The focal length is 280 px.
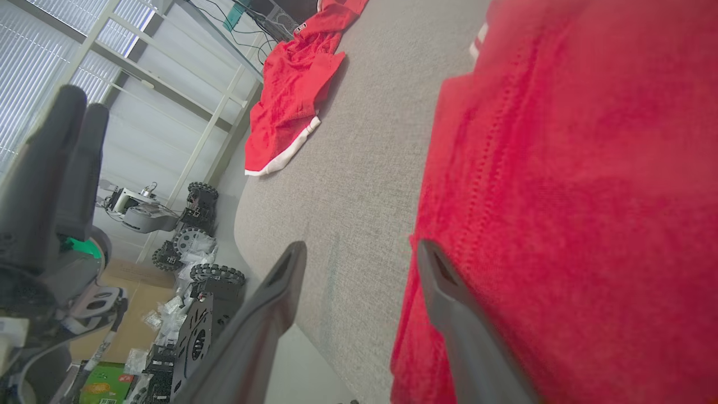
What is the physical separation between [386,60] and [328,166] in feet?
0.327

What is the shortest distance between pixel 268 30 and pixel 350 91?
119.9 centimetres

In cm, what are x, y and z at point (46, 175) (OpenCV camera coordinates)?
(-13.1, -2.0, 11.0)

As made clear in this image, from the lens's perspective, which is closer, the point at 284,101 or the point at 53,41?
the point at 284,101

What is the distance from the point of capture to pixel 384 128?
19.5cm

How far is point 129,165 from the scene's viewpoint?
4.561ft

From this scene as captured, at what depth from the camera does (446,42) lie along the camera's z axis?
17.9cm

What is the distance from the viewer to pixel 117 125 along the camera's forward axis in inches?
53.16

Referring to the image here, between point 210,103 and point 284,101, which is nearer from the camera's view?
point 284,101

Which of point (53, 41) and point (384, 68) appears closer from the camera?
point (384, 68)

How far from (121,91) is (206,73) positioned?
1.363ft

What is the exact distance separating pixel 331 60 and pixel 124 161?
62.93 inches

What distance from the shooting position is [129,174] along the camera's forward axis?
1393mm

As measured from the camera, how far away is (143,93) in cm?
138.6

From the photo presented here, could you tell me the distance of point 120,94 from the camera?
1332mm

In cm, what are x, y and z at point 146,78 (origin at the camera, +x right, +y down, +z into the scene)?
(-108.3, -73.8, 137.9)

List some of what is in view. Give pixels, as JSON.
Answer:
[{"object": "wheeled machine", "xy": [197, 225]}, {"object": "red cloth", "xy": [589, 197]}]

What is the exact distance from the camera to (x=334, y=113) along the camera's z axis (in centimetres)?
26.8
